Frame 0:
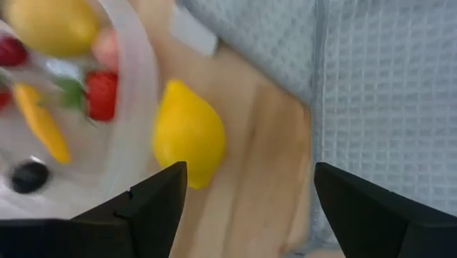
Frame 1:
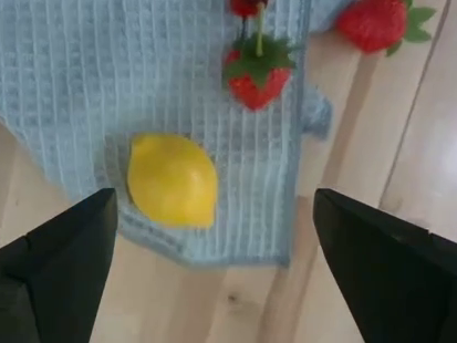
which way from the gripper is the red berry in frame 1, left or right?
right
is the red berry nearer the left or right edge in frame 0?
left
